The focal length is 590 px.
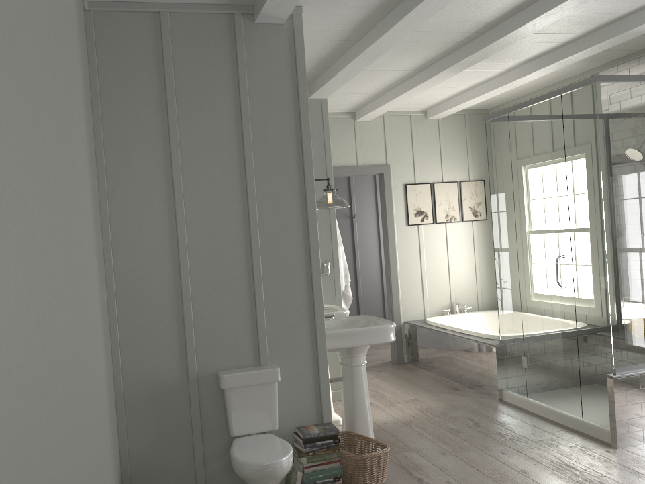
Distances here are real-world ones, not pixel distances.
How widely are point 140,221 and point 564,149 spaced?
2.89 m

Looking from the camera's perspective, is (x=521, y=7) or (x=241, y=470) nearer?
(x=241, y=470)

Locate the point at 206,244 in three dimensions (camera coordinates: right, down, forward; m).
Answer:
(-0.63, 0.01, 3.20)

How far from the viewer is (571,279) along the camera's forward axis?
13.8ft

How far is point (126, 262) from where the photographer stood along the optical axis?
306 centimetres

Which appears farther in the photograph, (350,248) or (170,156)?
(350,248)

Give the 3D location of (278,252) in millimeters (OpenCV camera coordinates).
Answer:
(-250, 61, 3326)

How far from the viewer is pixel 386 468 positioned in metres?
3.73

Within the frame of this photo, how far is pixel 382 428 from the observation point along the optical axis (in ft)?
14.7

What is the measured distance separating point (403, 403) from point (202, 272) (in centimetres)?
264

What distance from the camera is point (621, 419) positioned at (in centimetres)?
388

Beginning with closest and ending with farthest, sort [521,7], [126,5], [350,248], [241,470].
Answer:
[241,470] < [126,5] < [521,7] < [350,248]

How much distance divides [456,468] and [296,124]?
2.29 m

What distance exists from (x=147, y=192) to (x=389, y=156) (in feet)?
12.9

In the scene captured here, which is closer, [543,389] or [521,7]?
[521,7]

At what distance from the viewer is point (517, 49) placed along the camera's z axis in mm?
4649

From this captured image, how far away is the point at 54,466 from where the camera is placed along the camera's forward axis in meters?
0.86

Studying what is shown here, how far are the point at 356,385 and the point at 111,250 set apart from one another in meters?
1.78

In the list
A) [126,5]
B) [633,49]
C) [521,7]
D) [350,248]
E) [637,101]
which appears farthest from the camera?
[350,248]

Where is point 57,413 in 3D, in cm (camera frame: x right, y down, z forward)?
(-43, 28, 93)

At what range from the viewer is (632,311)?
13.0ft

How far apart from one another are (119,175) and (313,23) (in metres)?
1.55

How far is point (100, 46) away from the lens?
3038 millimetres
